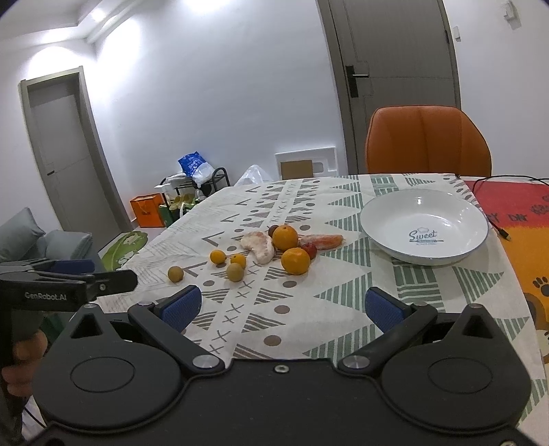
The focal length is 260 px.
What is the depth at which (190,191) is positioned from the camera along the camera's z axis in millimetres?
2191

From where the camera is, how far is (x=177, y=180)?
2106mm

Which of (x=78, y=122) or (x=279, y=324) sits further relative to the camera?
(x=78, y=122)

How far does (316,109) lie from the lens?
66.17 inches

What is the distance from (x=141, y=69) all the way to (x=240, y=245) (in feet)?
7.78

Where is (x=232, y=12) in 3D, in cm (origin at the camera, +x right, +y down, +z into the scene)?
(-37.4, -162.1, 141.4)

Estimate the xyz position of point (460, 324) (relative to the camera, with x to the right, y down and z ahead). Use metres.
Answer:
(0.058, 0.032, 0.064)

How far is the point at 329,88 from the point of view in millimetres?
1577

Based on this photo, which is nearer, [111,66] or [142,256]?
[142,256]

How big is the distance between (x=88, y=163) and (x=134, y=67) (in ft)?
3.72

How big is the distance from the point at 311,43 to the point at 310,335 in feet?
5.97

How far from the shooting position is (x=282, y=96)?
1691 millimetres

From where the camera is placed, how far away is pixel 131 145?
2260 millimetres

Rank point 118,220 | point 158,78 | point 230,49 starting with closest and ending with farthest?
point 230,49
point 158,78
point 118,220

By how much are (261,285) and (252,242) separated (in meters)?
0.10

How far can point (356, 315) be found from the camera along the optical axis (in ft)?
0.88

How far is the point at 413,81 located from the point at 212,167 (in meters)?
1.73

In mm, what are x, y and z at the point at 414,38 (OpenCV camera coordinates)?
(892, -1264, 1200)

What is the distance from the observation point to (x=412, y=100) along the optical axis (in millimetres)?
1435

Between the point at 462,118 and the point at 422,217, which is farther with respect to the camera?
the point at 462,118

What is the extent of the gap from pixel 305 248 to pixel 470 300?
242 millimetres

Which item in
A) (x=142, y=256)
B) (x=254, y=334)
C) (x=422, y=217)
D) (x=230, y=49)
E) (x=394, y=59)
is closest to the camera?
(x=254, y=334)

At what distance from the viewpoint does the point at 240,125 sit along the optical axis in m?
1.89
